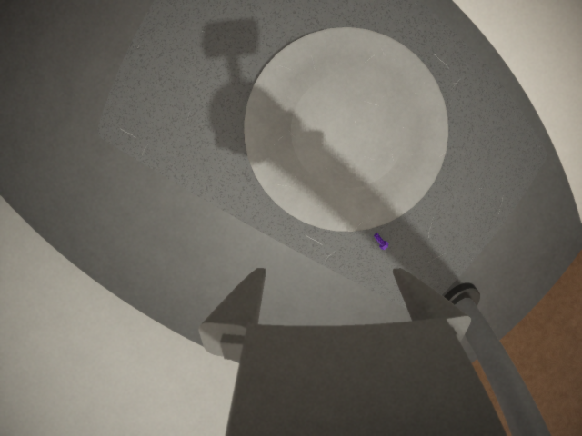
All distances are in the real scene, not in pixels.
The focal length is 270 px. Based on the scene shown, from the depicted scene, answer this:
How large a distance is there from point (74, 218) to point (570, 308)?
3.662 feet

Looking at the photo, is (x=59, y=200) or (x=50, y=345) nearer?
(x=50, y=345)

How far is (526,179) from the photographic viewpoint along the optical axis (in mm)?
341

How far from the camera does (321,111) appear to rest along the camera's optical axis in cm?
31.3

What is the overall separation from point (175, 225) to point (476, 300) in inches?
22.42

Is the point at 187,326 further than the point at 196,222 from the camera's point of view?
Yes

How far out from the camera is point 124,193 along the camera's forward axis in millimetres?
366

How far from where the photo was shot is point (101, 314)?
410 millimetres

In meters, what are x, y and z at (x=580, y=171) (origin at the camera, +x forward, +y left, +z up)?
(1.174, -2.242, 0.362)

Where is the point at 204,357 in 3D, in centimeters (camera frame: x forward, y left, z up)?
(49.6, 18.4, -29.6)

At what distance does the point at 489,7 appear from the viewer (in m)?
0.837

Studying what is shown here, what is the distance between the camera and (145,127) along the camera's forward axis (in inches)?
12.75

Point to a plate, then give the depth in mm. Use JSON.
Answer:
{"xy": [346, 129], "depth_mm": 322}

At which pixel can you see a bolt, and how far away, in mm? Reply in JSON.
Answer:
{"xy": [382, 242], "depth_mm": 383}

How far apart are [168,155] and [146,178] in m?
0.053

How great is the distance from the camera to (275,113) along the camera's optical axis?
12.18 inches

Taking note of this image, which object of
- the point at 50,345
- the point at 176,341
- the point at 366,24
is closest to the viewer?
the point at 366,24

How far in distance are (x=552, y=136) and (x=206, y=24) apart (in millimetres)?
2027

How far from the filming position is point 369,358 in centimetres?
7.6
